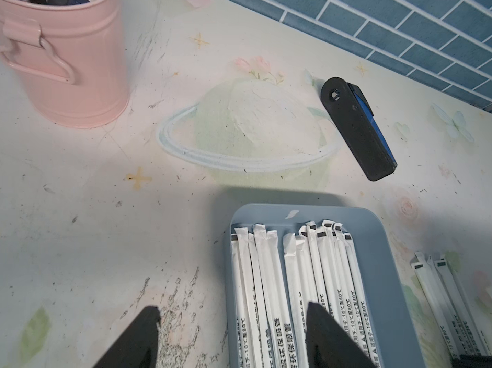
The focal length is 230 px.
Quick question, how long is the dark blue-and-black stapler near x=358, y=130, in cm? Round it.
Around 16 cm.

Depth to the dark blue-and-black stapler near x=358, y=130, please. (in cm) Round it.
Around 34 cm.

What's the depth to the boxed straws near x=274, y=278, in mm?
Around 227 mm.

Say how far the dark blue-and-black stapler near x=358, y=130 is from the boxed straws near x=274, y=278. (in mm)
Around 242 mm.

